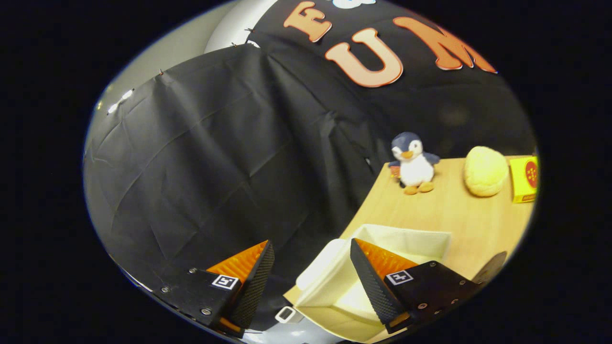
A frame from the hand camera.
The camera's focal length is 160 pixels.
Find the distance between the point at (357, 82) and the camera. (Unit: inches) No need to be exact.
24 in
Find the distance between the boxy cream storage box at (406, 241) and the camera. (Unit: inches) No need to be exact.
10 in
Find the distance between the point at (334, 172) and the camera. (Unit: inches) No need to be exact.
36 in
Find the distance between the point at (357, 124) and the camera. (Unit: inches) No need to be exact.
33 in
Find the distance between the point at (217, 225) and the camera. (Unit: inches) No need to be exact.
22 in
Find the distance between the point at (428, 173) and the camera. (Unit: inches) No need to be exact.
17 in
